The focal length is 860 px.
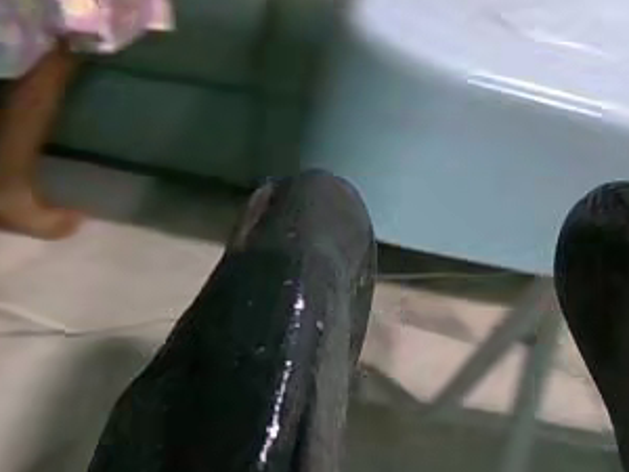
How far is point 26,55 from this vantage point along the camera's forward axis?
3.512ft

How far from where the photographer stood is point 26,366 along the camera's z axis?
1008 mm

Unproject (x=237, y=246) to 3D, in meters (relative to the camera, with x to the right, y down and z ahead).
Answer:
(-0.007, 0.001, 0.080)

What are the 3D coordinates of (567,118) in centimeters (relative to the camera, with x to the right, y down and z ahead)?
(5.4, -2.5, 17.5)

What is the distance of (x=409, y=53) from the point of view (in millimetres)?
178

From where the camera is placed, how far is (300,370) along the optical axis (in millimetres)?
64

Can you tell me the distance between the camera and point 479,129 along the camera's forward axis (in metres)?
0.176

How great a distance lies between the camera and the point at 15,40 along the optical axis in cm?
105.7

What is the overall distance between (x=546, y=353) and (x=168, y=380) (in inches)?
26.04

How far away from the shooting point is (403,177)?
18.2 cm

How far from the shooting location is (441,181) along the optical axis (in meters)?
0.181

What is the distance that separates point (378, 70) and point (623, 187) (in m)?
0.092

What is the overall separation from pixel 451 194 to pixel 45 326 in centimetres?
94.5

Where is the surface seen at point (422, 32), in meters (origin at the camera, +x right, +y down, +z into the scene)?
(0.025, -0.047, 0.191)

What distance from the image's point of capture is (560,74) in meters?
0.192

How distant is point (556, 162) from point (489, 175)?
15mm
